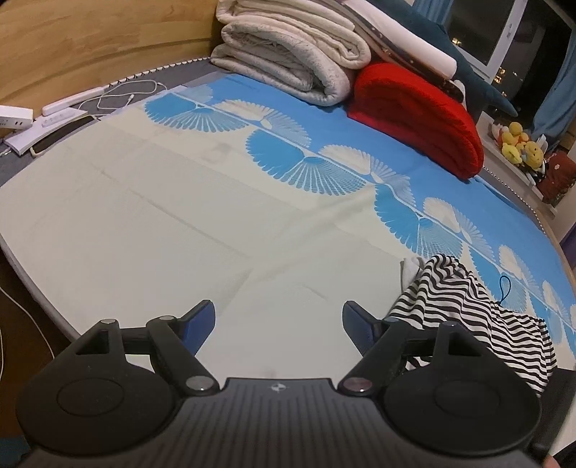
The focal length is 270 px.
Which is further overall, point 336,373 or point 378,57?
point 378,57

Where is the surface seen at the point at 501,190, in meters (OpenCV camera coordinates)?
(1.132, -0.258, 1.010)

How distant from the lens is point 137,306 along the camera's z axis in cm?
25.4

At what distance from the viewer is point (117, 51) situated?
0.505 metres

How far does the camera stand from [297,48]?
71.5 cm

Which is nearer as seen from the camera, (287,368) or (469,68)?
(287,368)

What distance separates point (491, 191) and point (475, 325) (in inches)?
38.70

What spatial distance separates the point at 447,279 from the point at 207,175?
41.9cm

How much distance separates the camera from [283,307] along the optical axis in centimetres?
31.2

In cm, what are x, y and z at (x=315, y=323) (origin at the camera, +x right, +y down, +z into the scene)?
(4.2, 9.9, 30.9)

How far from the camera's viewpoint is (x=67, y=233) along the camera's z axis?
27.5cm

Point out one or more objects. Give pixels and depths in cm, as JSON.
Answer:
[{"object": "red blanket", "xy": [421, 115], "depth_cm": 74.2}, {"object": "phone", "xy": [63, 133], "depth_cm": 37.8}]

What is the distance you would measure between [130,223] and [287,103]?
64.3 cm

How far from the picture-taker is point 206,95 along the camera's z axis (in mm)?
645

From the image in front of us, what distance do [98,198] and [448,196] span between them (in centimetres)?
86.9

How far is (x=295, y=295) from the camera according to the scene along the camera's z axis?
0.327 m

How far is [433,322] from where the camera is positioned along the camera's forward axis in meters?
0.296

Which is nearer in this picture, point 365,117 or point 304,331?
point 304,331
